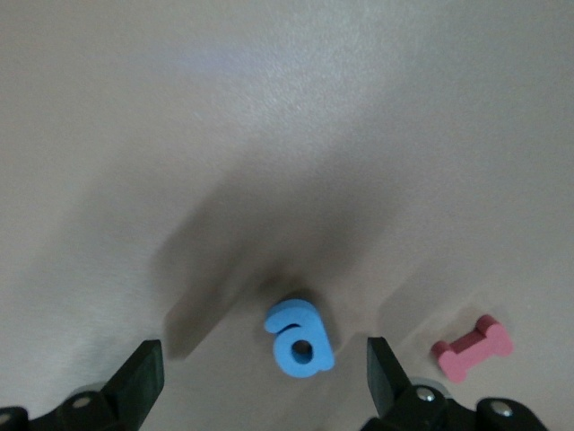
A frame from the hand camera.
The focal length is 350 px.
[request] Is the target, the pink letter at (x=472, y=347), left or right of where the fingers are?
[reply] right
